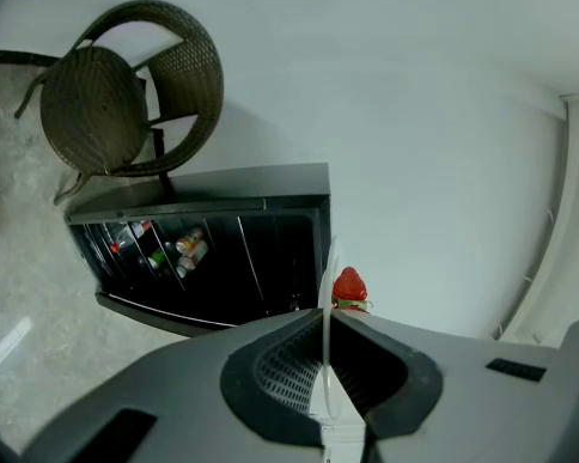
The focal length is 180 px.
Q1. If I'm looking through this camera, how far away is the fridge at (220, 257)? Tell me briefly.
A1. It's roughly 30.6 in from the lens.

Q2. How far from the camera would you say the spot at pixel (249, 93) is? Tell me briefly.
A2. The spot at pixel (249, 93) sits about 29.9 in away.

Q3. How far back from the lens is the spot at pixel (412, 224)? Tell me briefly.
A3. Roughly 33.4 in.

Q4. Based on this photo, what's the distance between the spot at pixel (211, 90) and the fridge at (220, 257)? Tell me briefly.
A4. ~26.4 in

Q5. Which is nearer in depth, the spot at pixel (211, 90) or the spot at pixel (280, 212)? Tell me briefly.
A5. The spot at pixel (280, 212) is closer to the camera.

